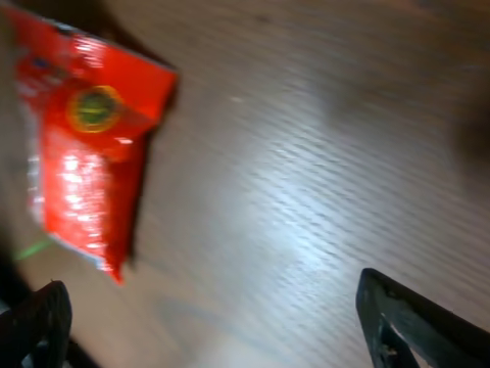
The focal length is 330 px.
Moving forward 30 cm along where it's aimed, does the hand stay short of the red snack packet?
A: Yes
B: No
B
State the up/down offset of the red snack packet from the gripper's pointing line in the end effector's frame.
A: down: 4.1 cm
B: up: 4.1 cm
B
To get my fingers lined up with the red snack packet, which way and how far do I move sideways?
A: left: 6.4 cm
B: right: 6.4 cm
A
